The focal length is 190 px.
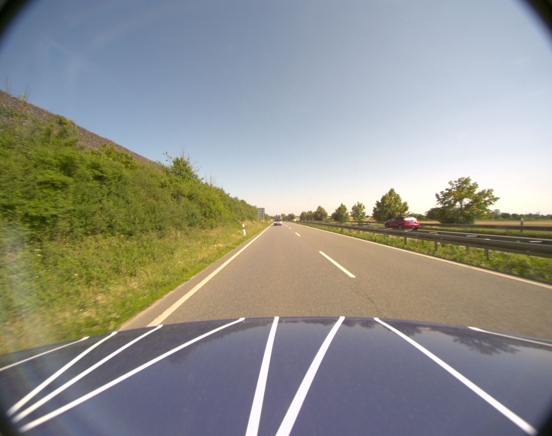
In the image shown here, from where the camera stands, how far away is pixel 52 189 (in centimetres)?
587

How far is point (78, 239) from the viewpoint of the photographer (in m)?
6.42

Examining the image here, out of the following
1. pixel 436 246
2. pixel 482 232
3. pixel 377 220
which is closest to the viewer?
pixel 436 246

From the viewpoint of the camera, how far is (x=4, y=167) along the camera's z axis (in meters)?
4.97

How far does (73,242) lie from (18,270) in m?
1.67

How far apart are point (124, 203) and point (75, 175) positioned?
291cm

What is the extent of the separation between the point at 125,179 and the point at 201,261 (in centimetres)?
596

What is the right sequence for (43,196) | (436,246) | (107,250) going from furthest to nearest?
1. (436,246)
2. (107,250)
3. (43,196)

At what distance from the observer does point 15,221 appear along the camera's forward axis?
4.90 meters

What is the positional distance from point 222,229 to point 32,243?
15055 mm

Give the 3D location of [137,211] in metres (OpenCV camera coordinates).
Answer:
(-6.68, -0.44, 9.26)

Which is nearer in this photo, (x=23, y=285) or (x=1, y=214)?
(x=23, y=285)

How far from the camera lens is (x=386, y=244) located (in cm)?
1088

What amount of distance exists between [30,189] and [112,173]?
3.53 metres

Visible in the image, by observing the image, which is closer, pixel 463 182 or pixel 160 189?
pixel 160 189

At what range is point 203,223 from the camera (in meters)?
16.4

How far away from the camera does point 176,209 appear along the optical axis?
1278cm

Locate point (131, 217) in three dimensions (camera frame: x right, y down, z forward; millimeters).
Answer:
(-6655, -140, 8853)

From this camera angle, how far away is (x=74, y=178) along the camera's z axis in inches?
252

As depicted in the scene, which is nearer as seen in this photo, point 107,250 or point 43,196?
point 43,196

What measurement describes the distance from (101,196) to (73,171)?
5.75ft

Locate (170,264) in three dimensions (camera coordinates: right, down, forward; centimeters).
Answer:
(-379, 159, 690)

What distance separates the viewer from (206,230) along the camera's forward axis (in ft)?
55.3
